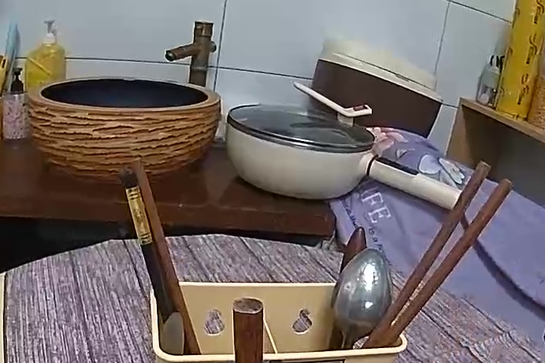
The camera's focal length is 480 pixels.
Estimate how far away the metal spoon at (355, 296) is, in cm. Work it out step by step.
Actual size ≈ 3.4 cm
Endpoints: (336, 292), (389, 305)
Size in pixels = √((389 - 336)² + (305 - 292)²) = 55 px
Depth = focal length × actual size / size in pixels = 480 × 3.4 / 55 = 29.7 cm
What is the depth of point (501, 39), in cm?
119.0
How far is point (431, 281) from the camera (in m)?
0.263
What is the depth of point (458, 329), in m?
0.565
